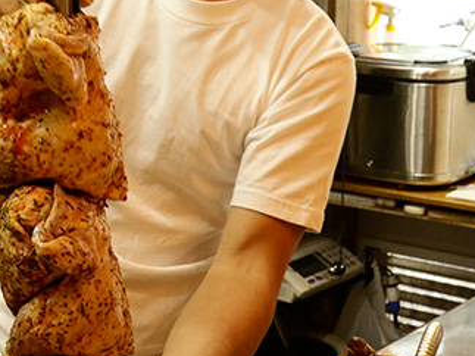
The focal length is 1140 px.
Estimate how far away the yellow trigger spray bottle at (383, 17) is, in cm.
436.7
